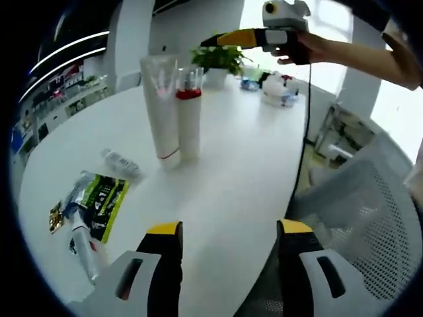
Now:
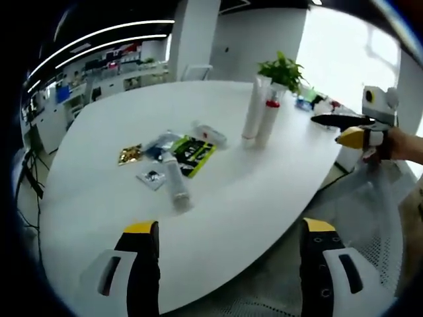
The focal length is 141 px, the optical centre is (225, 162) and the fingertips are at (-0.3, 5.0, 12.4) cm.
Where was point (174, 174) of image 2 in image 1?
[81, 248]
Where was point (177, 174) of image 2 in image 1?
[84, 247]
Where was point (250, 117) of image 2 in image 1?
[155, 127]
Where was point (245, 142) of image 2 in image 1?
[164, 162]
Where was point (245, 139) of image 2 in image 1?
[162, 159]
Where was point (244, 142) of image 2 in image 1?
[163, 162]
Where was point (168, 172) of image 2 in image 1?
[76, 245]
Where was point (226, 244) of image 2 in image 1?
out of view
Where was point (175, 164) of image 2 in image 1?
[81, 232]
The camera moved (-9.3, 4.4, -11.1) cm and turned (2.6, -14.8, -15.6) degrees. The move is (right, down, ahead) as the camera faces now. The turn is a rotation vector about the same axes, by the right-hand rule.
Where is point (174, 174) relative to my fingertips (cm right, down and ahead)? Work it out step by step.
Same point in image 1: (81, 248)
Lens distortion: too large to triangulate
Estimated depth ≈ 22.7 cm
Right of the camera ≈ -8.5 cm
Down from the camera ≈ 2.1 cm
From the fingertips = (right, down, depth) − fingertips = (-8.5, 2.1, 22.7) − (-0.3, 5.0, 12.4) = (-8.2, -2.9, 10.3) cm
Would the fingertips close on that exact spot? no
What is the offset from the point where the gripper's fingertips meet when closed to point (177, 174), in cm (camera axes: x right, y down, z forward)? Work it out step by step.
Same point in image 1: (84, 247)
Lens distortion: too large to triangulate
Estimated depth ≈ 22.8 cm
Right of the camera ≈ -8.0 cm
Down from the camera ≈ 2.0 cm
From the fingertips = (right, down, depth) − fingertips = (-8.0, 2.0, 22.8) − (-0.3, 5.0, 12.4) = (-7.7, -3.0, 10.4) cm
Would the fingertips close on that exact spot? no
